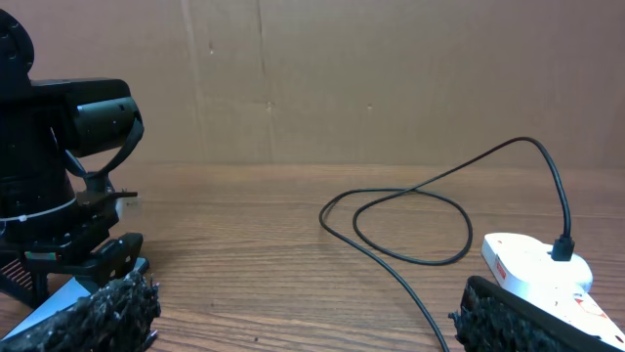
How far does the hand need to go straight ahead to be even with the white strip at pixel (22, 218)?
14.3 centimetres
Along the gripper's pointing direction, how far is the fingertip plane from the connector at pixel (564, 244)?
17.1 centimetres
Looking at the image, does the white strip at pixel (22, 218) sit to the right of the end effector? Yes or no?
no
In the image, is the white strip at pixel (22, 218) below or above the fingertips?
above
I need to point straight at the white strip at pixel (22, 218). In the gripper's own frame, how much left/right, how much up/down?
23.3 centimetres left, then 6.6 centimetres down
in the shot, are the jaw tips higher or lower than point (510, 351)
higher
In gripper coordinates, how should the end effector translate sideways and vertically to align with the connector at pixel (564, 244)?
23.9 centimetres right, then 11.2 centimetres down
